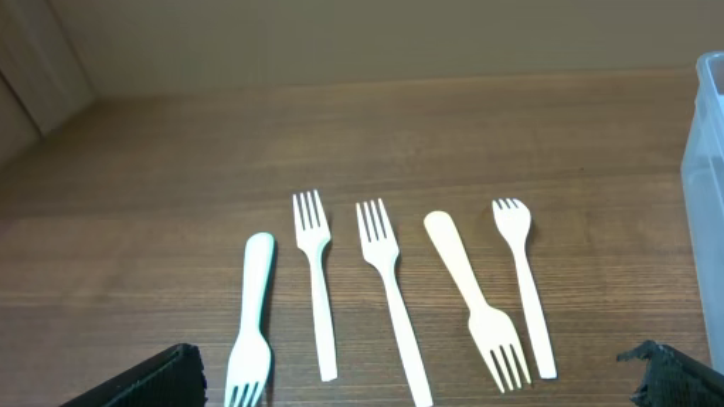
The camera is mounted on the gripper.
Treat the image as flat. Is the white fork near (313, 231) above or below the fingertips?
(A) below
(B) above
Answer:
(B)
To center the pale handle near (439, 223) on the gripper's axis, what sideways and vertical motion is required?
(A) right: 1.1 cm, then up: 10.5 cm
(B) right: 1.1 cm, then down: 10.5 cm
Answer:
(B)
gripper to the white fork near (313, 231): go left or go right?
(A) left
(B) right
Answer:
(A)
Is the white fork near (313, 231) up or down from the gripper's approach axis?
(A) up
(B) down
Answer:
(B)
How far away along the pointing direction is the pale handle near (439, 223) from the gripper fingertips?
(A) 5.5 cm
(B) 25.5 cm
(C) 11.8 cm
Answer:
(B)
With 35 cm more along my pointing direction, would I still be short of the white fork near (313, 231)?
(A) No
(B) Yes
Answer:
(A)
